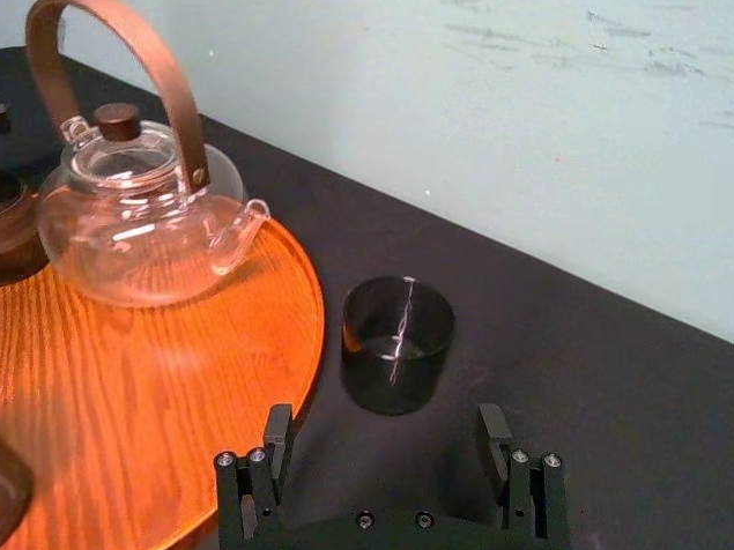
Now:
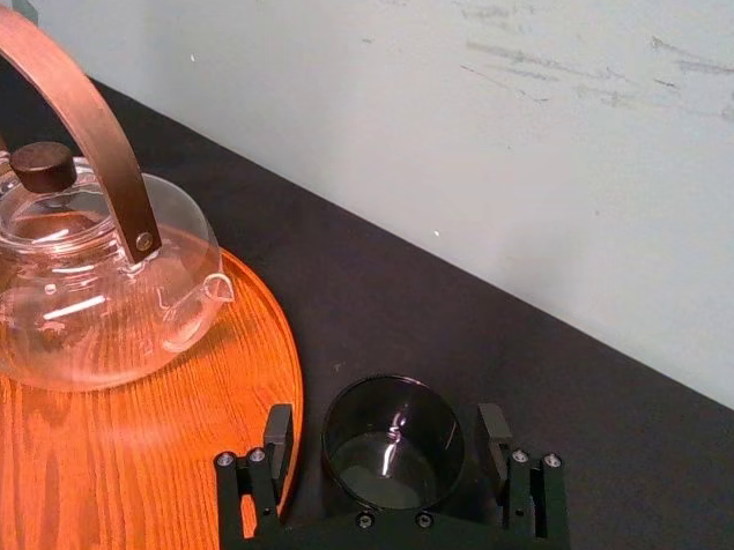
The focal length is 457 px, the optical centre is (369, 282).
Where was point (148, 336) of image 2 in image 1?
[197, 260]
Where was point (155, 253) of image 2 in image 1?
[204, 190]
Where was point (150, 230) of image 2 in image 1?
[203, 167]
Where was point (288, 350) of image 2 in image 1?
[307, 279]
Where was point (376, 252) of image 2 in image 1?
[376, 210]
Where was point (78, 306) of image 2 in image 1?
[142, 230]
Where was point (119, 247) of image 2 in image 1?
[179, 181]
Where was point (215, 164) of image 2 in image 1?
[232, 145]
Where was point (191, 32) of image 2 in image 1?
[210, 30]
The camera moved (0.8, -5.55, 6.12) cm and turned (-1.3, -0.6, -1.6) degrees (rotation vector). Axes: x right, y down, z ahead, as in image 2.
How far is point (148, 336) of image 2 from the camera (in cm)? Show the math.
Same point in image 1: (197, 260)
Lens distortion: small
Corrected for the turn = (197, 260) rotated by (1.3, 0.6, 1.6) degrees = (203, 245)
Disparity in y = 245 − 336 = -91 px
Pixels from centre = 245 − 282 = -37 px
Depth = (focal length × move down − pixels from centre × move ahead) ÷ disparity = (457 × (-5.55) − (-37) × 6.12) ÷ (-91) = (-2536.35 − (-226.44)) ÷ (-91) = -2309.91 ÷ (-91) = 25.4 cm
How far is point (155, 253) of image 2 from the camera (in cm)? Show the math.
Same point in image 1: (204, 190)
Lens distortion: small
Corrected for the turn = (204, 190) rotated by (1.3, 0.6, 1.6) degrees = (211, 175)
Disparity in y = 175 − 253 = -78 px
Pixels from centre = 175 − 282 = -107 px
Depth = (focal length × move down − pixels from centre × move ahead) ÷ disparity = (457 × (-5.55) − (-107) × 6.12) ÷ (-78) = (-2536.35 − (-654.84)) ÷ (-78) = -1881.51 ÷ (-78) = 24.1 cm
